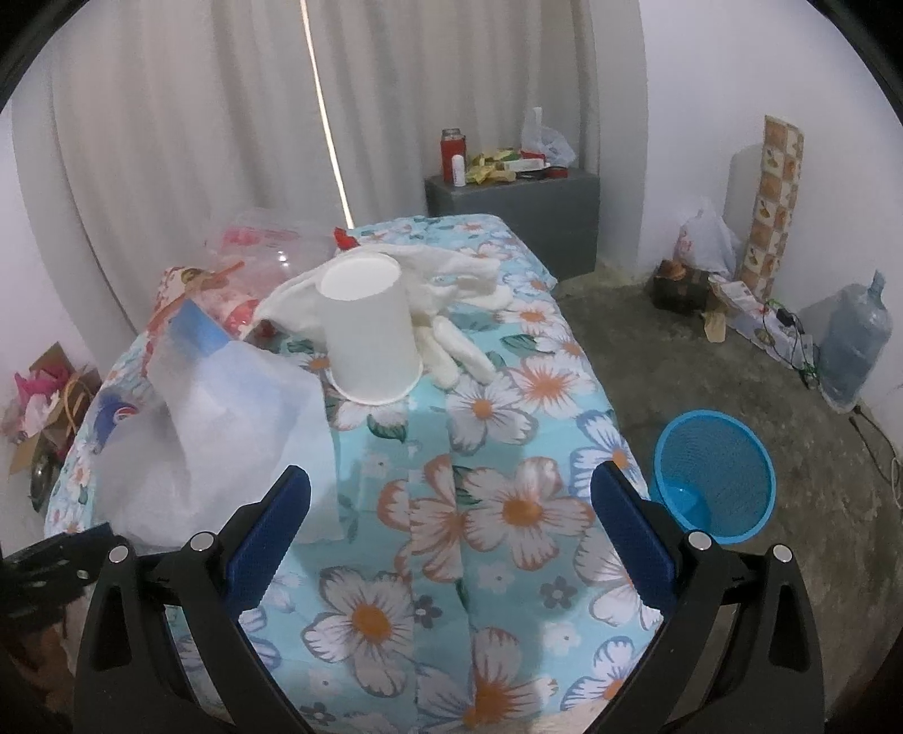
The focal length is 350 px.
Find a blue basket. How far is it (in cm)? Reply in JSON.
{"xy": [713, 472], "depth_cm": 52.7}
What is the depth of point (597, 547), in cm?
15.4
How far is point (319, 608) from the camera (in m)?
0.14
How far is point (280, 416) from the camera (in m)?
0.19
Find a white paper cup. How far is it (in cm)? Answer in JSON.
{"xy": [365, 314], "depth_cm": 19.5}
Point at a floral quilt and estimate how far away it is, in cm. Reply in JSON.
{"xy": [474, 594], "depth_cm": 14.5}
